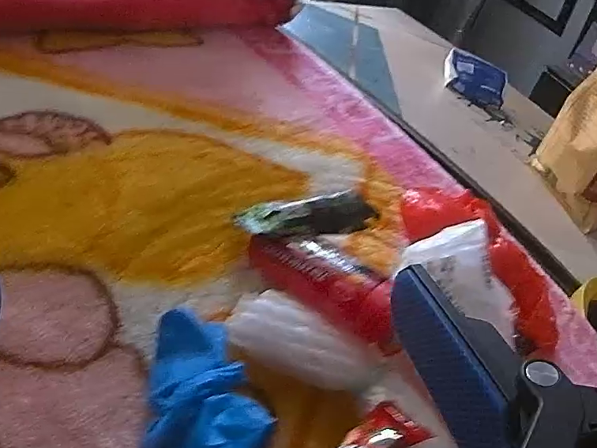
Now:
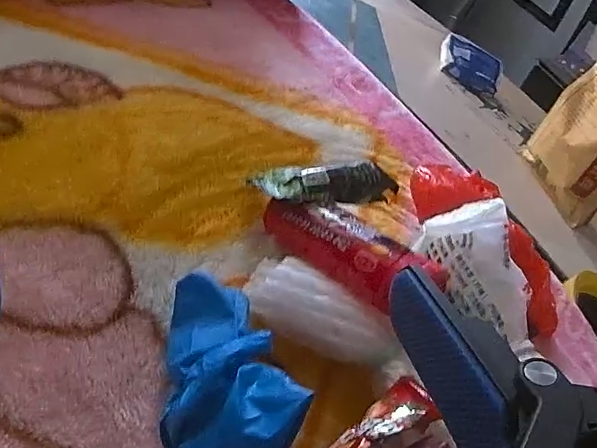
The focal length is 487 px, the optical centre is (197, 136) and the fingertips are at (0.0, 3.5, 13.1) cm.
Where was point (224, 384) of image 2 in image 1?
[194, 413]
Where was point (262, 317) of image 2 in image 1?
[244, 349]
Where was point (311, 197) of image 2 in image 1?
[290, 231]
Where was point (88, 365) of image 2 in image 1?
[74, 398]
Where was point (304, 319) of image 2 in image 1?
[284, 350]
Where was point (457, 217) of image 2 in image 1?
[436, 242]
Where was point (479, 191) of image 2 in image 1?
[469, 211]
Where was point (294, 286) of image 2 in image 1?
[275, 319]
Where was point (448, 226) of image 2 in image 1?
[428, 251]
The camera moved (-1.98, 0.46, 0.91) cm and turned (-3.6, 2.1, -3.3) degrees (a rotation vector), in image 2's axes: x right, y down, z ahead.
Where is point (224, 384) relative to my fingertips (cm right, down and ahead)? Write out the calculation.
In image 1: (194, 413)
Lens distortion: too large to triangulate
Depth by eye ~ 13.8 cm
Right of the camera ~ 0.9 cm
Down from the camera ~ 7.8 cm
Offset = (right, down, depth) - fingertips = (0.9, 7.8, 13.8) - (0.0, 3.5, 13.1) = (0.9, 4.3, 0.7) cm
Between the fingers? no
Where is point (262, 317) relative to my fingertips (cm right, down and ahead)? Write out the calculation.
In image 1: (244, 349)
Lens distortion: large, but it mostly cancels out here
Corrected for the turn = (244, 349) rotated by (3.6, -2.1, 3.3) degrees = (214, 315)
Disparity in x = 214 - 262 = -48 px
Pixels from centre = 214 - 197 = 17 px
Depth = (focal length * move right - pixels from centre * move ahead) / disparity = (487 * (-1.98) - 17 * 0.91) / (-48) = (-964.26 - 15.47) / (-48) = -979.73 / (-48) = 20.4 cm
Right of the camera ~ 2.9 cm
Down from the camera ~ 8.0 cm
Offset = (right, down, depth) - fingertips = (2.9, 8.0, 20.4) - (0.0, 3.5, 13.1) = (2.9, 4.5, 7.3) cm
Between the fingers? no
